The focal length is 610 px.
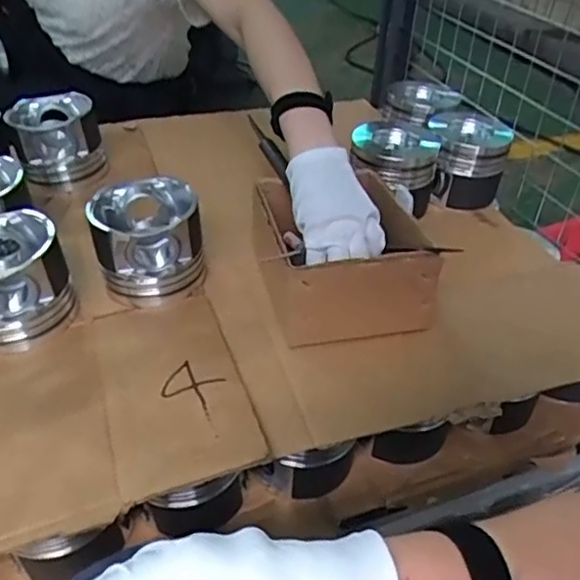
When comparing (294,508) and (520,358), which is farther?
(520,358)

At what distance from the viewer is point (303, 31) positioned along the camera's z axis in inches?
99.53

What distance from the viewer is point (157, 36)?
3.150 feet

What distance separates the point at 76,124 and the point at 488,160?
1.753 ft

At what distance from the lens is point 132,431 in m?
0.514

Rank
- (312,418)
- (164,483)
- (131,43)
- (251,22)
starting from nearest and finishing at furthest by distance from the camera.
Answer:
(164,483) → (312,418) → (251,22) → (131,43)

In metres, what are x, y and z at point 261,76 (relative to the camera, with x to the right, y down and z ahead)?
(-0.033, -0.248, 0.701)

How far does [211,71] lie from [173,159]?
14.00 inches

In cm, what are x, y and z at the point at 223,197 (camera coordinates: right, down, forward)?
(-8.5, -11.7, 76.6)

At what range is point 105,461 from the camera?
0.490 m

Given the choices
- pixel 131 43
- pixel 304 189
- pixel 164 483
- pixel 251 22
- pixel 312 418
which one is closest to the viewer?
pixel 164 483

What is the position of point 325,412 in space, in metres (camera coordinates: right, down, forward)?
(0.032, 0.110, 0.549)

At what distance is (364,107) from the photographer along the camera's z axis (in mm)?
1092

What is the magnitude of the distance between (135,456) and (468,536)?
0.289 meters

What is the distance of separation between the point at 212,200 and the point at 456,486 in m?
0.443

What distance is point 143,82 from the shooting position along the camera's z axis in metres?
1.045

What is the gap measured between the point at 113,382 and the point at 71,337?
0.301ft

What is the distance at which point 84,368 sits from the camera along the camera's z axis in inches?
22.48

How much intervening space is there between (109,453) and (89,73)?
2.529 ft

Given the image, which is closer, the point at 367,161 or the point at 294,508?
the point at 294,508

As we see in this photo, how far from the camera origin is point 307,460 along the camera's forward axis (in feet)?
1.803

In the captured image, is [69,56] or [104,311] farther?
[69,56]

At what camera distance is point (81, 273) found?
26.95 inches
